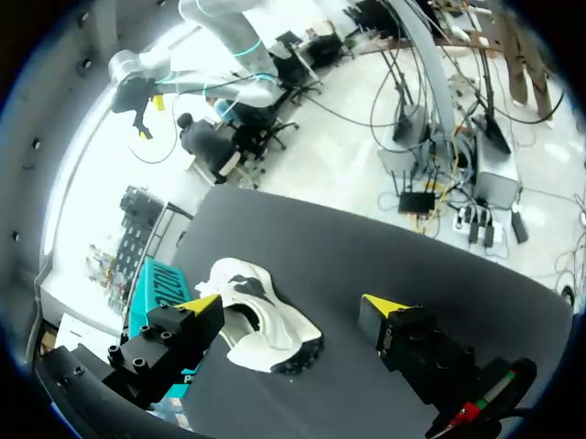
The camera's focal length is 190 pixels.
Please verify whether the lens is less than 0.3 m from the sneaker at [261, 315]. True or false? True
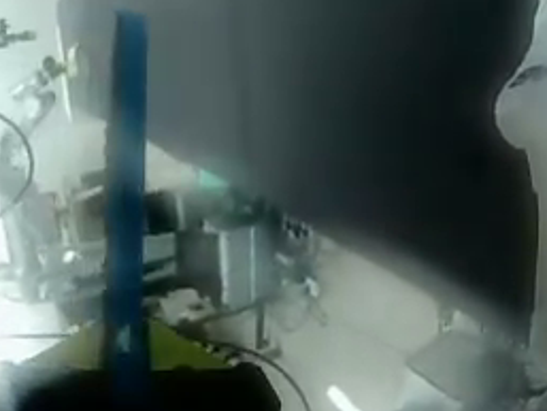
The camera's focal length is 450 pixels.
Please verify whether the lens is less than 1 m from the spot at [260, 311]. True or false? False
